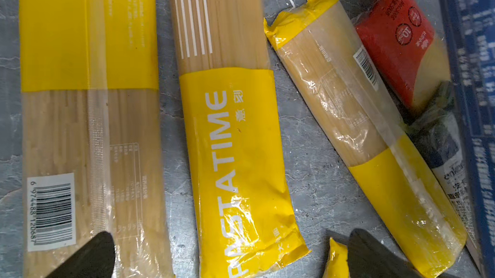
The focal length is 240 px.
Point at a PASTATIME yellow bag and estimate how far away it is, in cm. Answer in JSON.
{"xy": [249, 236], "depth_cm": 17.5}
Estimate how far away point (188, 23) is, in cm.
17.6
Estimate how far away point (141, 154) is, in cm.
15.7
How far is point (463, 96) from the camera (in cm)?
12.0
